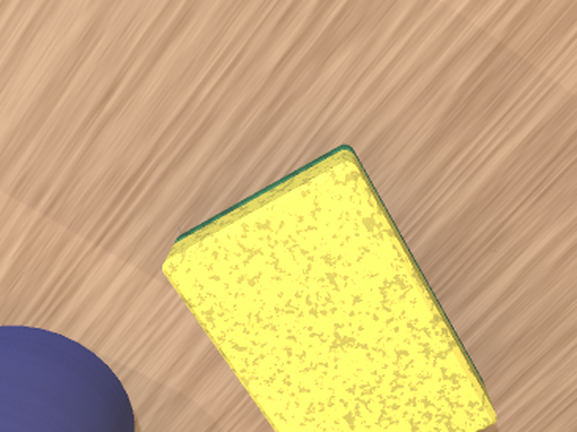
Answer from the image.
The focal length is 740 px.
If you stretched a string from the sponge seen at x=330, y=319 straight to the spot at pixel x=172, y=240, how long would it be, in centimetres? 5.8 cm
If you stretched a string from the spot at pixel x=65, y=96 straight to the spot at pixel x=134, y=429, how long would it be, in centimetres? 11.8 cm
If you stretched a string from the spot at pixel x=41, y=232 straight to the spot at pixel x=442, y=196, how long would it be, in centimetres? 12.8 cm
If you stretched a string from the spot at pixel x=14, y=339 straight to the spot at pixel x=544, y=182, how long would it be, in centimetres? 17.7 cm
Camera-to-sponge seen at x=330, y=319 range, in centimetres? 22.0 cm
Please tell me the depth of the spot at pixel x=14, y=339 as seen from the camera. Report lengths in centimetres. 24.3 cm
